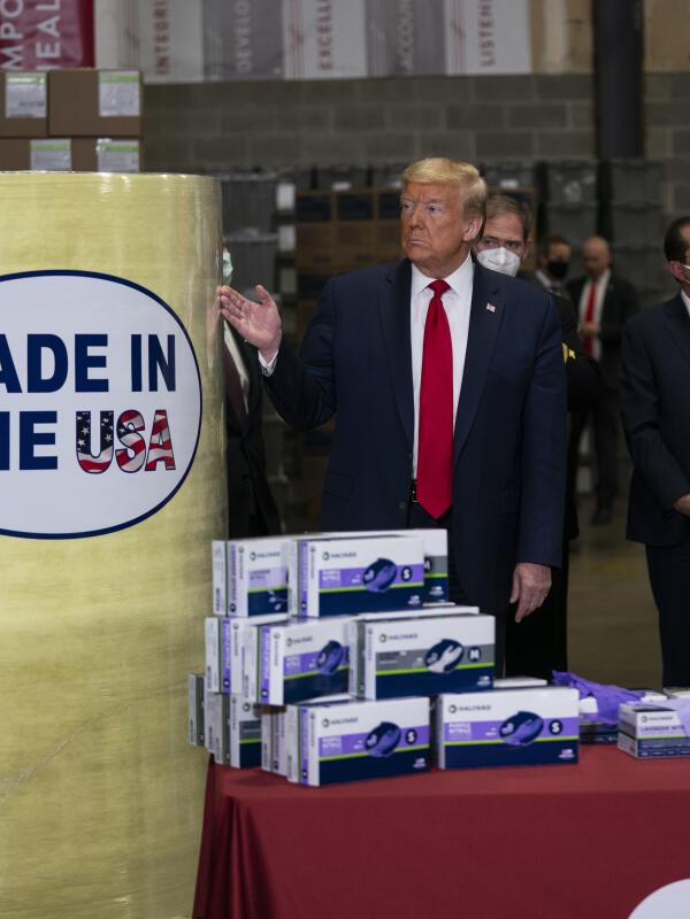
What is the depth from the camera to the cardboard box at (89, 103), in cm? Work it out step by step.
Edges: (47, 103), (142, 103)
Physical size across the view ≈ 38.3 cm
Size in pixels = 142 − 47 = 95 px
Focal length ≈ 1700 px
Distance from the camera = focal length × physical size ÷ size in pixels = 1700 × 38.3 ÷ 95 = 685.4 cm
